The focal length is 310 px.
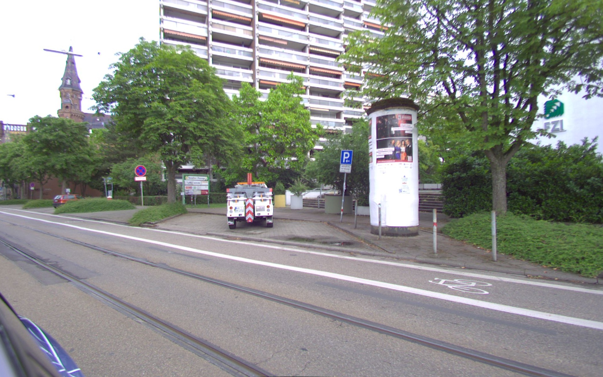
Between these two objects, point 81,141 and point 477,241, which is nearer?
point 477,241

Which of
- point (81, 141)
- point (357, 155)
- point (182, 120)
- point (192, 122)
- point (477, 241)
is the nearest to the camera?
point (477, 241)

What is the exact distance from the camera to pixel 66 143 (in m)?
35.5

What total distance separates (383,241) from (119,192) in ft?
135

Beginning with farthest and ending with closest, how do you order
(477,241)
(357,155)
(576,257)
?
(357,155)
(477,241)
(576,257)

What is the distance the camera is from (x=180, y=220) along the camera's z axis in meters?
17.6

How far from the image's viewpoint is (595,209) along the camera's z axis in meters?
10.5

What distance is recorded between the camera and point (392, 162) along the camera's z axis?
31.4 feet

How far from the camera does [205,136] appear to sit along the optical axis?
19.5 m

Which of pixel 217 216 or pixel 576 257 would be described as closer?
pixel 576 257

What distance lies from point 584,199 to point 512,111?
212 inches

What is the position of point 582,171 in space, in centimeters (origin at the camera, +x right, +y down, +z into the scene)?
(1018, -56, 1117)

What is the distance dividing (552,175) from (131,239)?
14.9m

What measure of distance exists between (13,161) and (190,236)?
164 feet

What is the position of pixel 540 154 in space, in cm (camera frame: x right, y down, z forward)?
(1073, -141, 1381)

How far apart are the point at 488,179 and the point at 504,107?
4.22m

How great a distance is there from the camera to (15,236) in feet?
38.2

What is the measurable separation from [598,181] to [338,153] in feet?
31.4

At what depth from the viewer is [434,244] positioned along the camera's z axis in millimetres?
8286

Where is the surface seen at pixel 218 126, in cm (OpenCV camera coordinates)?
(-480, -366, 1928)

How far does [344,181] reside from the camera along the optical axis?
17.3 metres

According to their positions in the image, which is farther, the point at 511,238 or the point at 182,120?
the point at 182,120

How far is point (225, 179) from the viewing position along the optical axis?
33889mm
